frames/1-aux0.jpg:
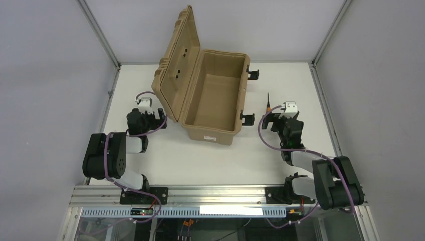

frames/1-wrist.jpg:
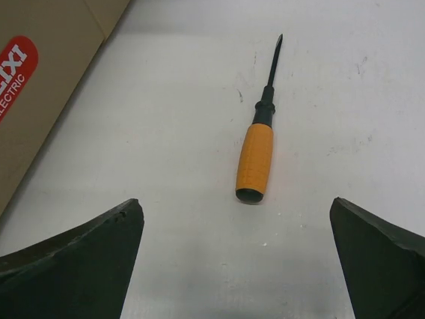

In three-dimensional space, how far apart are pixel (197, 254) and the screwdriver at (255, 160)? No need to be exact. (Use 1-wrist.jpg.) approx 3 inches
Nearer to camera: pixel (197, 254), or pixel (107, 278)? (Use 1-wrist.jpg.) Closer: pixel (107, 278)
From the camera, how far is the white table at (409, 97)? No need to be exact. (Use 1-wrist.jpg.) I'd say 9 inches.
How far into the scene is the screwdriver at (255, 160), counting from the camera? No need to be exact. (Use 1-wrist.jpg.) Depth: 8 inches.
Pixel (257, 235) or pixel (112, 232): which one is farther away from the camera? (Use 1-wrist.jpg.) Looks like pixel (257, 235).
